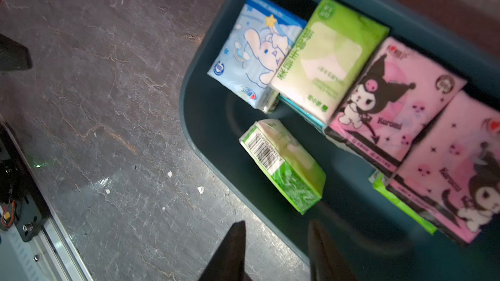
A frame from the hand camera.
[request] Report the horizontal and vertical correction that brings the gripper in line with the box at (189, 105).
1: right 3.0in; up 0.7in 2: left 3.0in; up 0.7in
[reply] 2
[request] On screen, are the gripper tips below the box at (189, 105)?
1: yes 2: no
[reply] 1
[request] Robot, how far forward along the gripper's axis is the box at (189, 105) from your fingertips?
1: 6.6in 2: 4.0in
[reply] 2
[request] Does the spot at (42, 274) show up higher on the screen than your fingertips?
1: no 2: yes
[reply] 1
